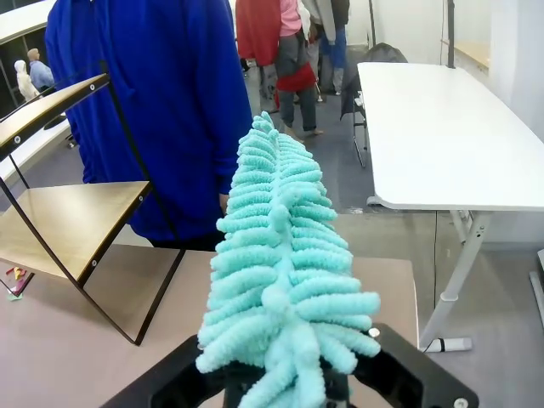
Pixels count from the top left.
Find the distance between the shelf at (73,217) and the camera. About 41.0 cm
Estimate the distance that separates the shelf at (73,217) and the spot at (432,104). About 105.7 cm
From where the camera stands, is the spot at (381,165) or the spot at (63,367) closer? The spot at (63,367)
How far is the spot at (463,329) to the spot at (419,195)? About 86.3 cm
